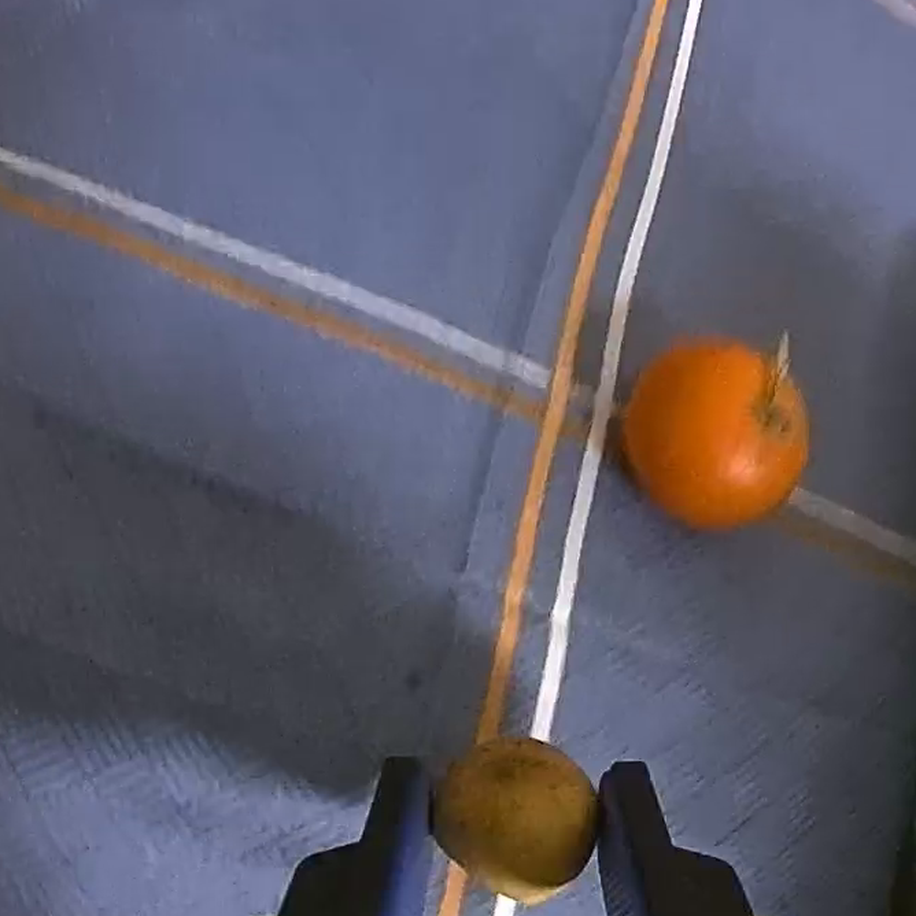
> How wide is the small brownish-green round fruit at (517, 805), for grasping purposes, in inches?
0.9in.
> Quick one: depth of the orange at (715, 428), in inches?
5.5in.
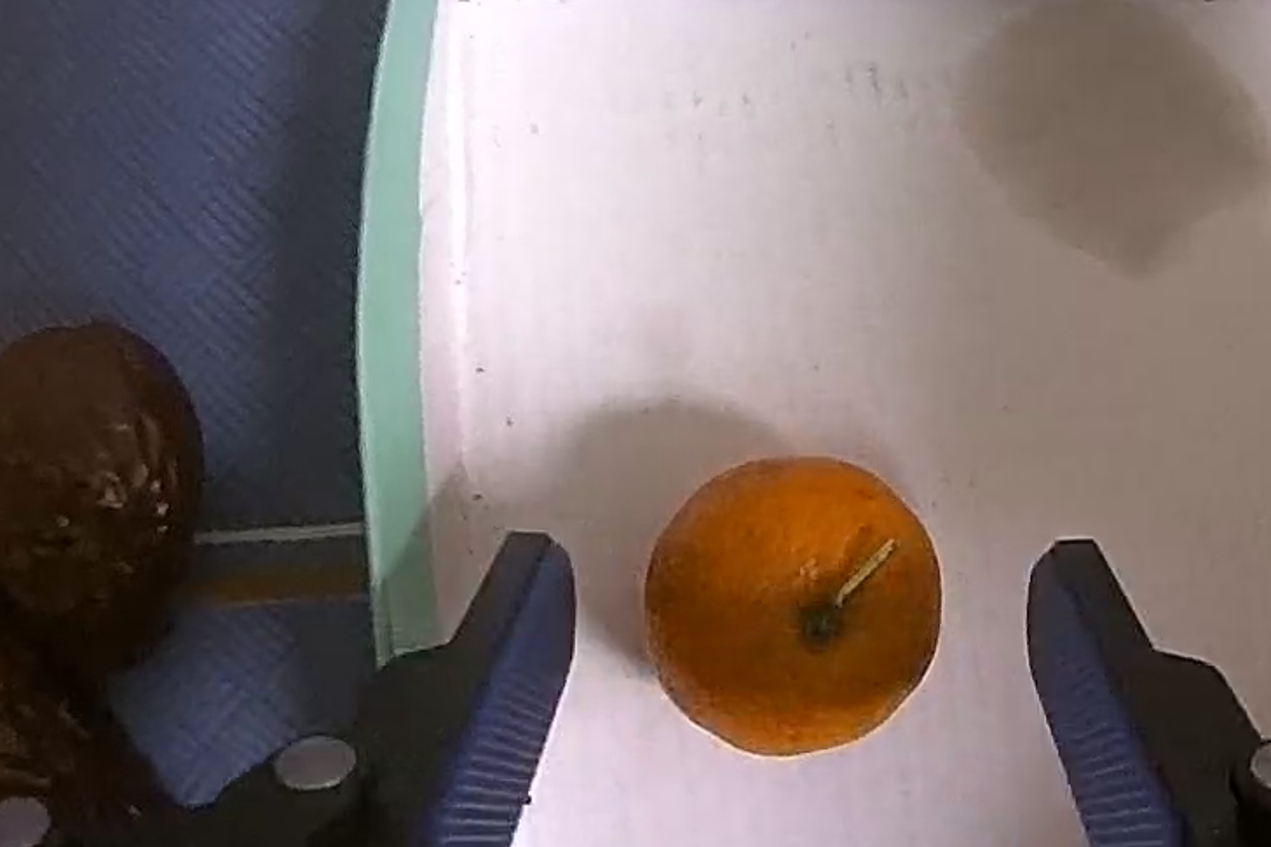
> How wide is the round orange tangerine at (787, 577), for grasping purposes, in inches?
1.3in.
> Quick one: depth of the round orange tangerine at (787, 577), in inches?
4.5in.
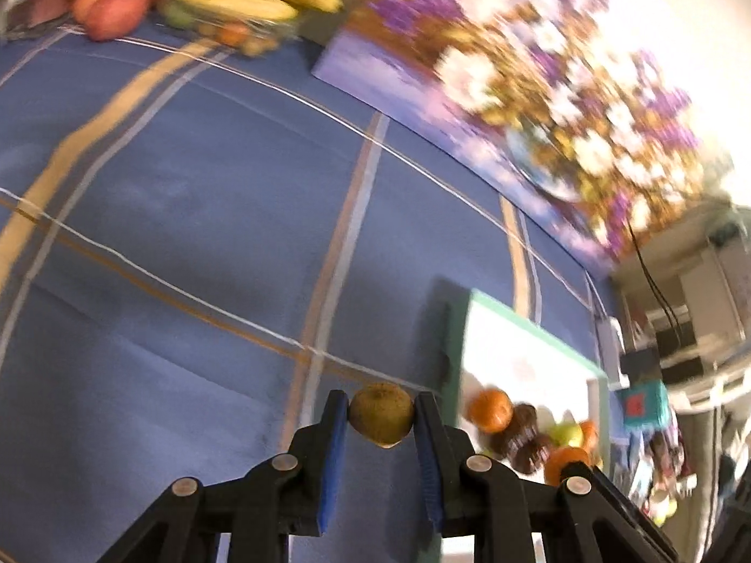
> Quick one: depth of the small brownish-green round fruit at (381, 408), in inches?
4.1in.
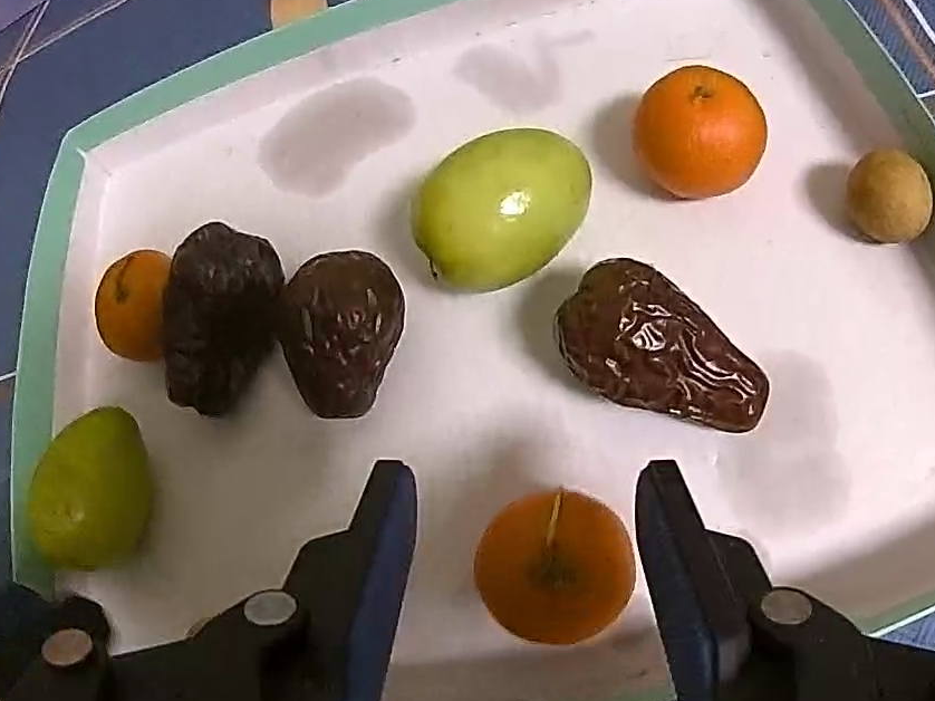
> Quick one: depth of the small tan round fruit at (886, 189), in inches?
6.5in.
